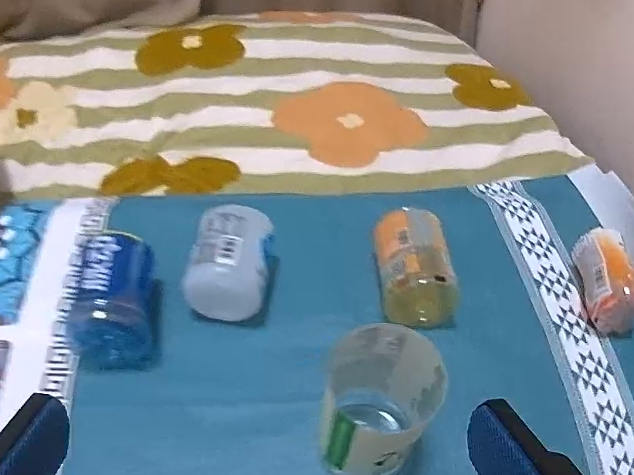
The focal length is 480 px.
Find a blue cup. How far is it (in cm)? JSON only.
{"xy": [115, 300], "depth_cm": 31.5}
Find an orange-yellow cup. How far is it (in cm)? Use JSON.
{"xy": [414, 270], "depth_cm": 33.4}
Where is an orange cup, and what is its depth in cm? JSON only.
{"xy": [610, 276], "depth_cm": 33.6}
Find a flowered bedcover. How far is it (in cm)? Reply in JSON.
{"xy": [351, 120], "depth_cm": 87.3}
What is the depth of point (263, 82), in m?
0.950
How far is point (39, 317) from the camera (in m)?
0.371
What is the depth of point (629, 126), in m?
0.783
